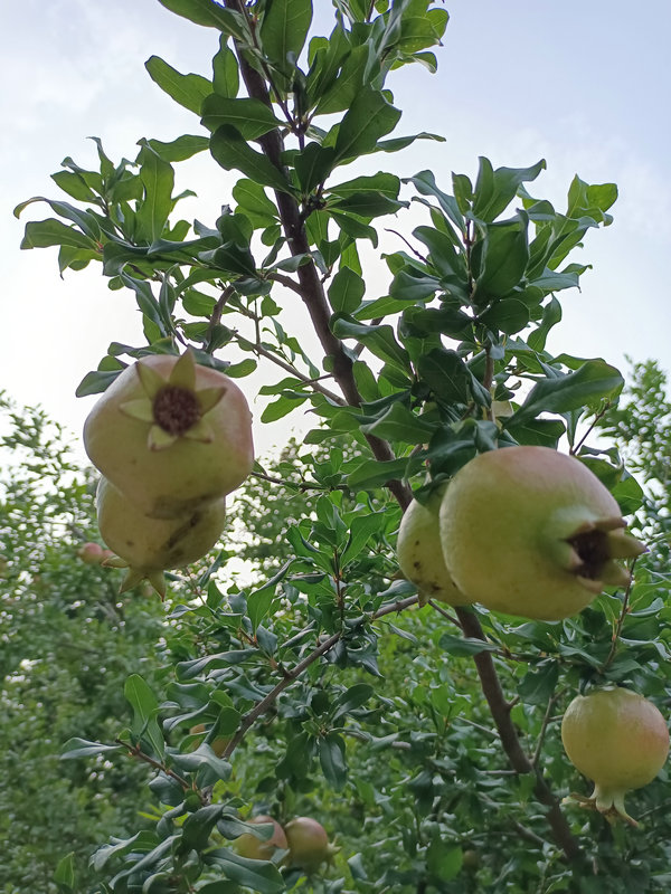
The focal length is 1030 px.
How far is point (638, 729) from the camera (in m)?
0.676
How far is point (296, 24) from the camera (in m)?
0.623
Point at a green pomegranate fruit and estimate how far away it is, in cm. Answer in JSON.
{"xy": [534, 532], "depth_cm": 44.3}
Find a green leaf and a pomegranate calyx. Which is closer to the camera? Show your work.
Green leaf: at (570, 391), depth ≈ 54.5 cm
Pomegranate calyx: at (173, 405), depth ≈ 47.2 cm
Comparison: 47.2 < 54.5
Answer: pomegranate calyx
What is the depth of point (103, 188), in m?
0.725
